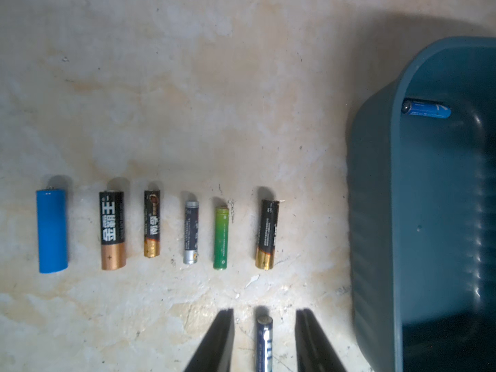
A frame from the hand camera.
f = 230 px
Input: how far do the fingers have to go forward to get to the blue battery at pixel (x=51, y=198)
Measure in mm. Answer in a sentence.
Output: In the pointing direction, the distance still to close between the jaws and the blue battery at pixel (x=51, y=198) is 62 mm.
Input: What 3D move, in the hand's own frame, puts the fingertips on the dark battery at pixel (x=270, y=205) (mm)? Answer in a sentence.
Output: The fingertips will meet the dark battery at pixel (x=270, y=205) after a gripper-frame move of 0 mm left, 2 mm up and 83 mm forward.
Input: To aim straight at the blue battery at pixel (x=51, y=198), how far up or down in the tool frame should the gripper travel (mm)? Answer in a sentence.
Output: To bring the jaws onto the blue battery at pixel (x=51, y=198) vertically in the wrist view, the gripper should travel 20 mm up.
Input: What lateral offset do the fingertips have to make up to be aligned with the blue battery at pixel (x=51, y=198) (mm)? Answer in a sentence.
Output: The lateral shift required before the jaws line up with the blue battery at pixel (x=51, y=198) is 135 mm left.
